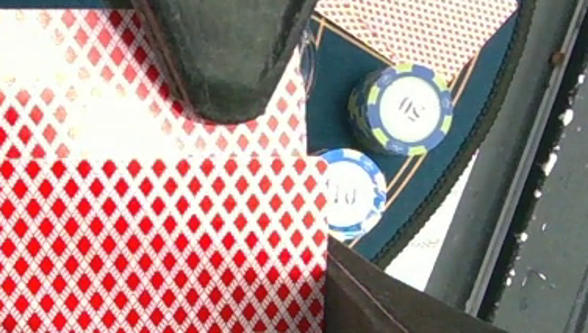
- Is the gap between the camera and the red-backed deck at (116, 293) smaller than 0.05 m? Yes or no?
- no
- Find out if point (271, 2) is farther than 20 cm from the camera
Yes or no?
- no
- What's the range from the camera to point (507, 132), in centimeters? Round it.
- roughly 36 cm
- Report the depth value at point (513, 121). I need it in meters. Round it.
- roughly 0.36 m
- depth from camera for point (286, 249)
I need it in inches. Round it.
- roughly 5 in
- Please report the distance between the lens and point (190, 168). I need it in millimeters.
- roughly 108 mm
